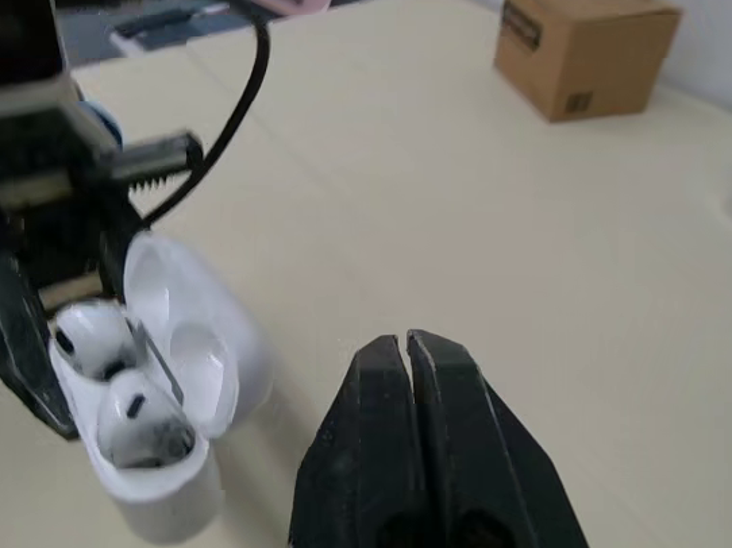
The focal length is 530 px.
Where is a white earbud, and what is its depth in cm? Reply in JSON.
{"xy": [145, 429], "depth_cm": 8.5}
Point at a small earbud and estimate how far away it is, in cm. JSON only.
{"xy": [96, 342], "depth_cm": 9.8}
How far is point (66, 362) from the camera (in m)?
0.097
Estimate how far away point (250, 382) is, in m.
0.092
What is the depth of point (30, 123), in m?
0.153
